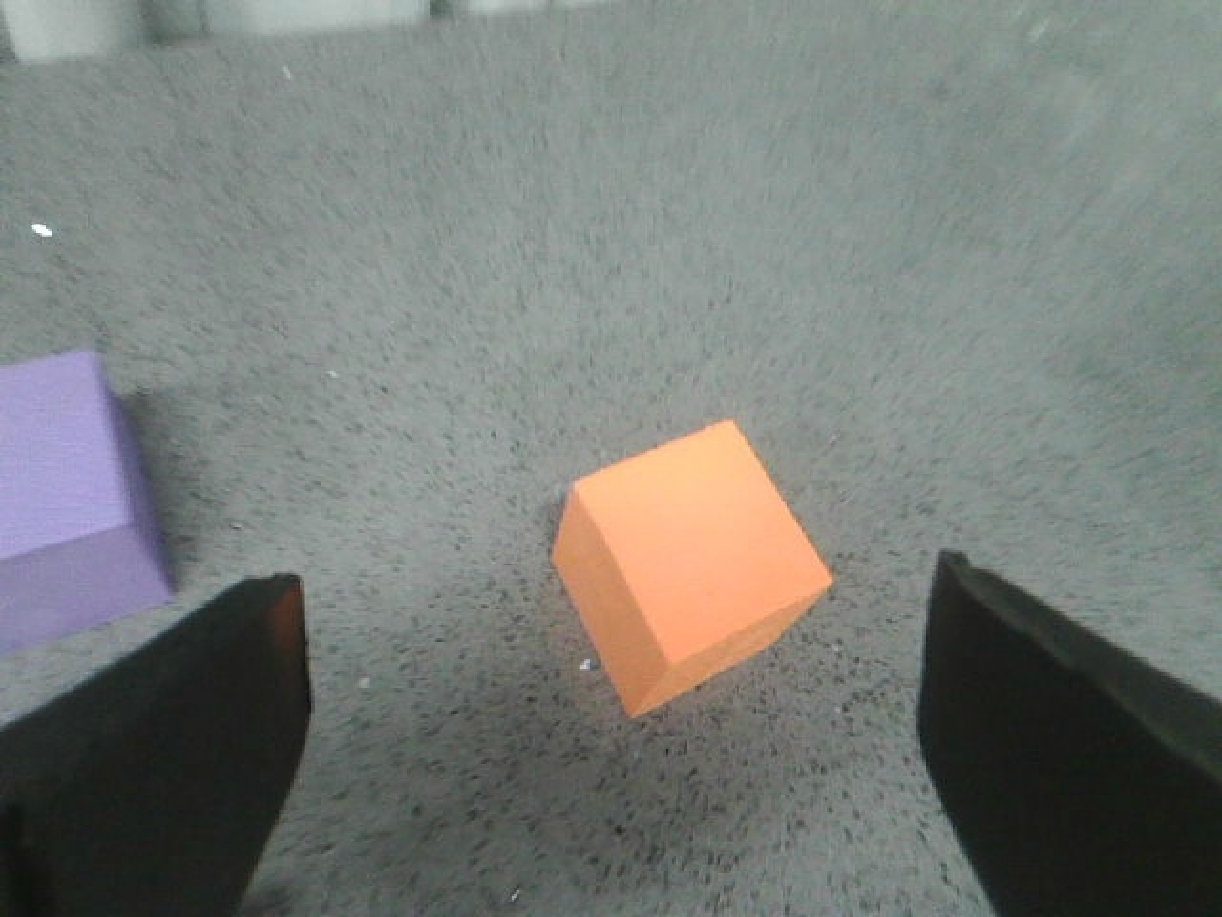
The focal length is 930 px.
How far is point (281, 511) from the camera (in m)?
0.33
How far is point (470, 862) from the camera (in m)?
0.28
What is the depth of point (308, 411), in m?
0.35
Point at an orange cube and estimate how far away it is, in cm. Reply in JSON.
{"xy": [684, 558], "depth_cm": 27.5}
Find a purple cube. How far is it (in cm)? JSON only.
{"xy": [83, 562], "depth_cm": 25.9}
